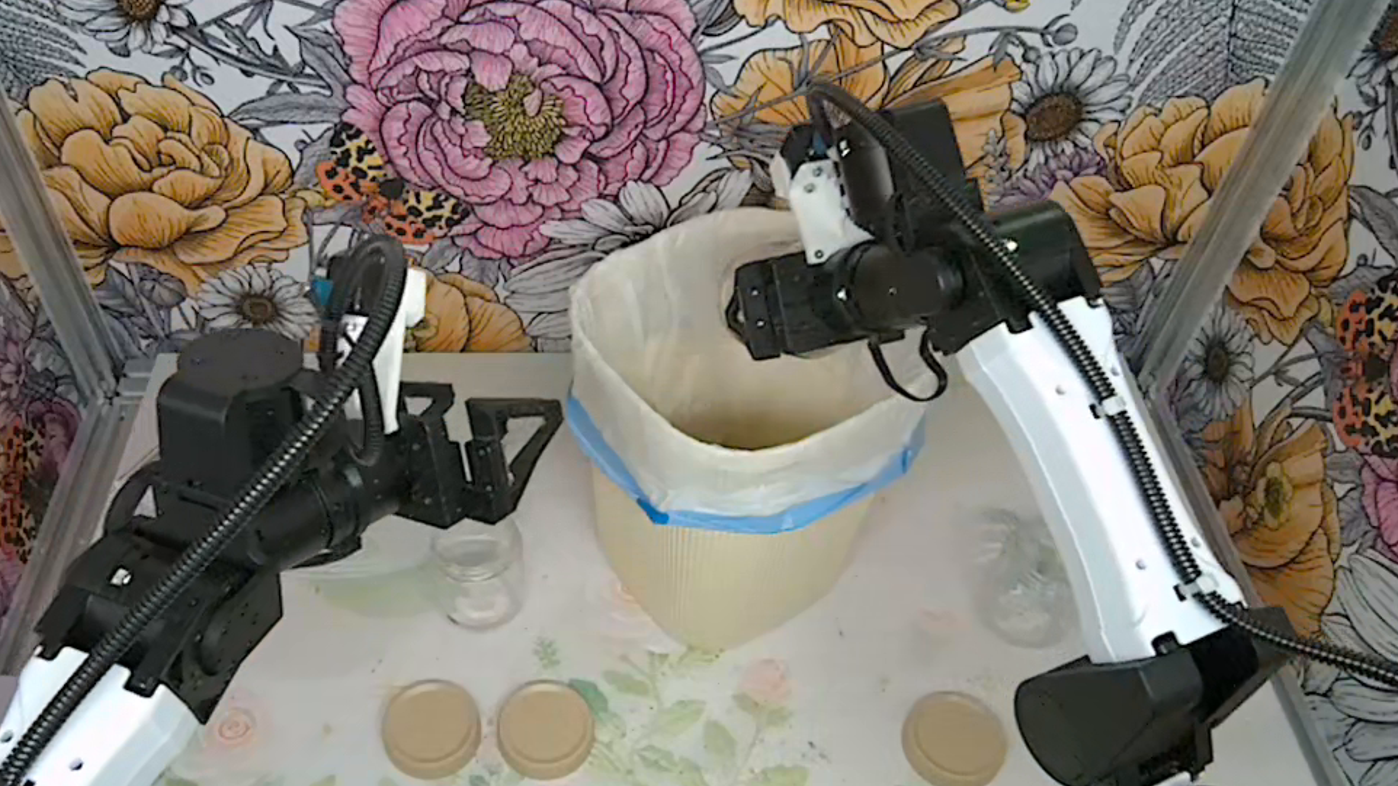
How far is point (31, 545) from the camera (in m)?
1.130
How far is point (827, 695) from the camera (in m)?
0.988
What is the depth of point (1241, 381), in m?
1.124
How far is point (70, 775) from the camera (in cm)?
44.3
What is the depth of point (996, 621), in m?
1.031
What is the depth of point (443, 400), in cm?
71.0
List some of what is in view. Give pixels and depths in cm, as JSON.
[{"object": "beige trash bin", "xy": [696, 584], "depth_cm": 84.9}]
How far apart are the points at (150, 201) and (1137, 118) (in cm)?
96.3
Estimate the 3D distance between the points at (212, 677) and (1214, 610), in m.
0.474
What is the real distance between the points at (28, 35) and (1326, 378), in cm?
120.2
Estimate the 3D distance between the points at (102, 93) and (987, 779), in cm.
99.5
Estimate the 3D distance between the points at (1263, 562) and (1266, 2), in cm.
52.3
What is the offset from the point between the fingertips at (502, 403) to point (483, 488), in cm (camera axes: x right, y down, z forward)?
-0.4, 5.1, -8.5
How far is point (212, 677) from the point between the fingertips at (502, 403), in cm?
25.8
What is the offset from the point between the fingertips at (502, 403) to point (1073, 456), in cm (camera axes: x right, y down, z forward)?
29.4, 3.4, -13.8
